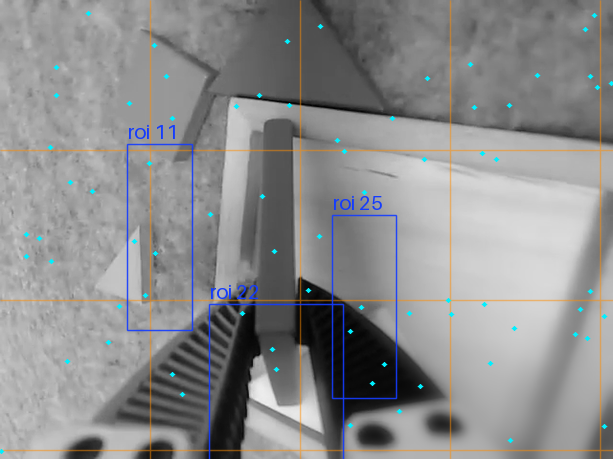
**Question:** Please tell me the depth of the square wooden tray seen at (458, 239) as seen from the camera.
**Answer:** 12.9 cm.

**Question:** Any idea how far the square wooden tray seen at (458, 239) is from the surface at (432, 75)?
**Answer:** 4.8 cm.

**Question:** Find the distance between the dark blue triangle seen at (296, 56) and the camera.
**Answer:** 14.0 cm.

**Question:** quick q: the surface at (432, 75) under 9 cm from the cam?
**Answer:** No.

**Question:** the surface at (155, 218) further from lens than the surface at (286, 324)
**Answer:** Yes.

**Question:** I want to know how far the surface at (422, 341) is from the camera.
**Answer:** 14.0 cm.

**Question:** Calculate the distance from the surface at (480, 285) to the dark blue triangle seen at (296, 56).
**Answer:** 9.1 cm.

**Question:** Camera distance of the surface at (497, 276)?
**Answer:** 12.6 cm.

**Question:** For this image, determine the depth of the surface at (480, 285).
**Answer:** 12.9 cm.

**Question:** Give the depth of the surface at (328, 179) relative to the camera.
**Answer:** 14.3 cm.

